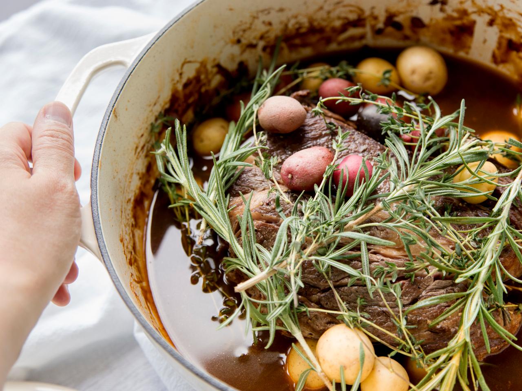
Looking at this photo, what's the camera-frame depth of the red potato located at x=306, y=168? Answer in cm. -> 44.5
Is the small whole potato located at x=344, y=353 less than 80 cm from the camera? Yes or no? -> Yes
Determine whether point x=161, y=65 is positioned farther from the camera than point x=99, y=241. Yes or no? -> Yes
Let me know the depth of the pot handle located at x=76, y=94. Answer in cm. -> 45.3
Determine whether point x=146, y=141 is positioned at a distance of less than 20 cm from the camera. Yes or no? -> No
